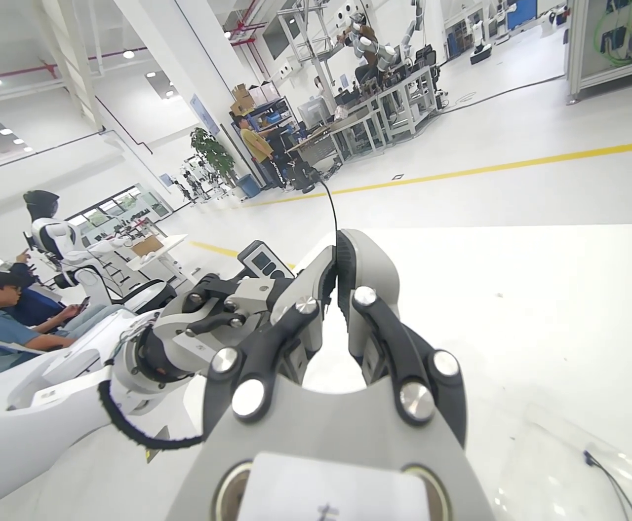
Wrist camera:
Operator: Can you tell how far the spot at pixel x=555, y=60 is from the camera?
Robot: 3.25 m
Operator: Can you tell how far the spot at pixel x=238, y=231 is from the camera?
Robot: 3.84 m
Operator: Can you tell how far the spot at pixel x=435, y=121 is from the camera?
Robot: 3.77 m
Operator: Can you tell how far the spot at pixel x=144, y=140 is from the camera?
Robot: 5.63 m
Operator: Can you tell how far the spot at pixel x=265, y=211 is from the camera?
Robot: 4.06 m
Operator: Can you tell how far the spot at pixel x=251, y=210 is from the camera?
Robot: 4.55 m
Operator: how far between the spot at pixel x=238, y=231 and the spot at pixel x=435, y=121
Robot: 3.91 m
